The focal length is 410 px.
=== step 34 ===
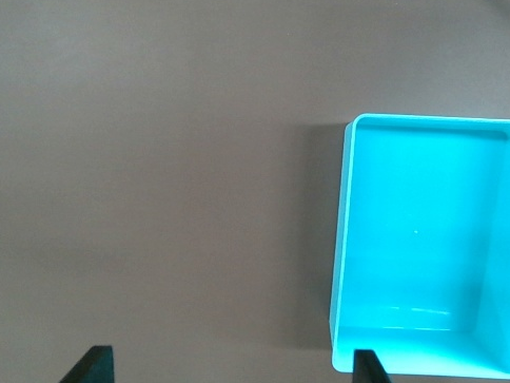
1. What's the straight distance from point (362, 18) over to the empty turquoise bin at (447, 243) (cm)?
roughly 33.2 cm
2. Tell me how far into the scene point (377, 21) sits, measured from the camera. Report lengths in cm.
Looks like 53.5 cm.
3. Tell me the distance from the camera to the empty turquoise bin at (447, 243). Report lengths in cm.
About 57.7 cm from the camera.
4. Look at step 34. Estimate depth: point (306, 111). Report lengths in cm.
Close to 55.7 cm.
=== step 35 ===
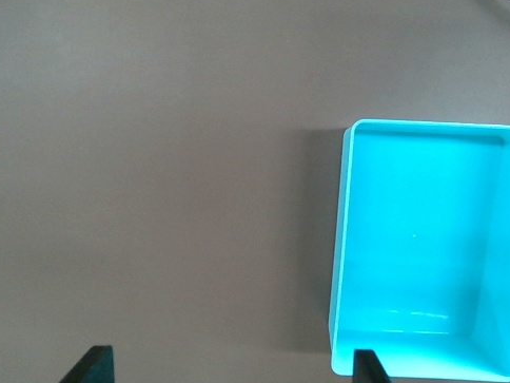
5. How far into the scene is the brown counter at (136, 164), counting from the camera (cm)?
Its depth is about 58.3 cm.
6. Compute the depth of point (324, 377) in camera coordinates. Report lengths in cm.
Depth: 62.2 cm.
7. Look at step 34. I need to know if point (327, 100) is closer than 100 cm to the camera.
yep
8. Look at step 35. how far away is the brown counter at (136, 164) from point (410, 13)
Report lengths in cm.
Approximately 42.3 cm.
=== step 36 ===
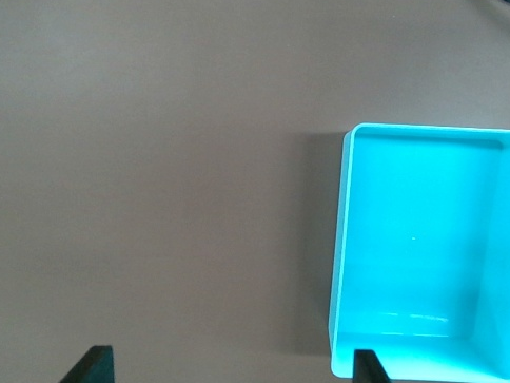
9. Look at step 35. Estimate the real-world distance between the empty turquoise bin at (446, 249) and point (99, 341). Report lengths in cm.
It comes to 54.2 cm.
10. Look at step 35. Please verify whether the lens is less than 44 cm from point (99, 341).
nope
